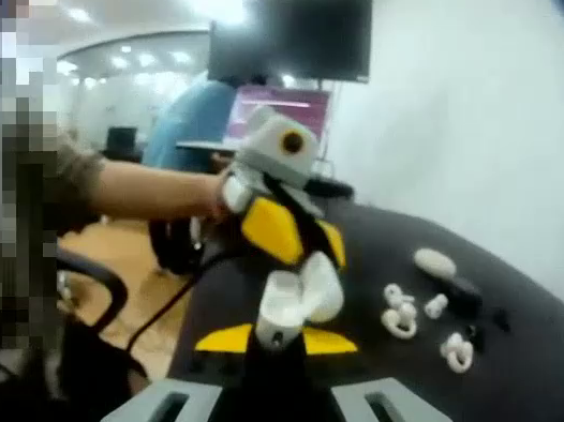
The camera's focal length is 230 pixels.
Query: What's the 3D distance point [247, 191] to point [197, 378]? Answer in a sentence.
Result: The vector from point [247, 191] to point [197, 378] has a length of 133 mm.
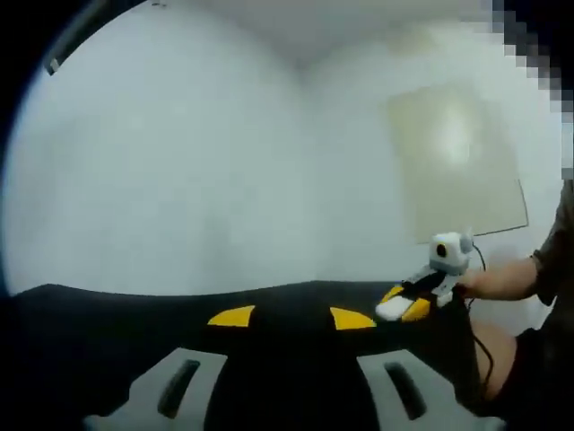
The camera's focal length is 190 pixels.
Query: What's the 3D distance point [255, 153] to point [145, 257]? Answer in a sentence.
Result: The vector from point [255, 153] to point [145, 257] has a length of 595 mm.
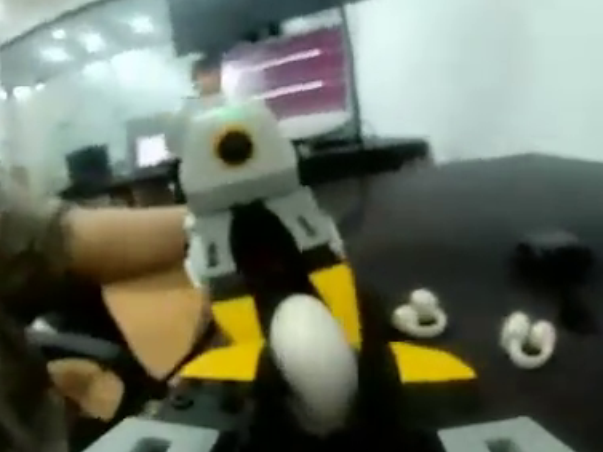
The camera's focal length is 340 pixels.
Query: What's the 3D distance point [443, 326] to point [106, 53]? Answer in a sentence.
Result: The vector from point [443, 326] to point [106, 53] has a length of 3035 mm.
